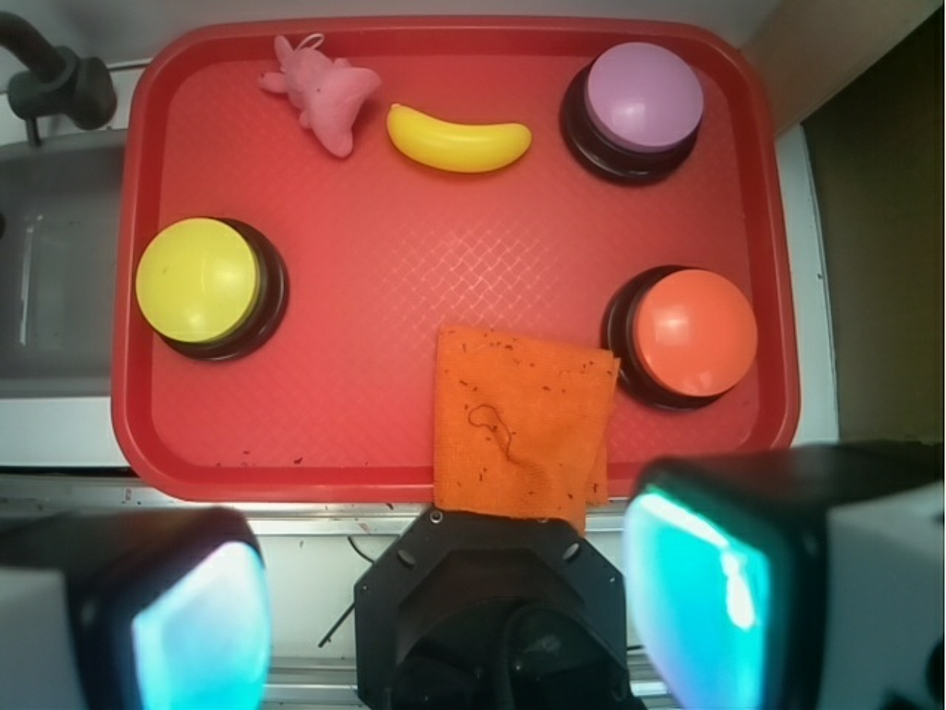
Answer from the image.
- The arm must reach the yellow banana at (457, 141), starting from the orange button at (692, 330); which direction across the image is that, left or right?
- Left.
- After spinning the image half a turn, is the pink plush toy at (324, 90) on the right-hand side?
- Yes.
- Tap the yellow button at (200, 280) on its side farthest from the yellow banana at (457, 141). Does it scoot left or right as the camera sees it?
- Right.
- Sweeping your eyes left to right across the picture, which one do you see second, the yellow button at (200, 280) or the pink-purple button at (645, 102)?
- The pink-purple button.
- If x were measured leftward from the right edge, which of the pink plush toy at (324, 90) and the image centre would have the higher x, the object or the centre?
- The object.
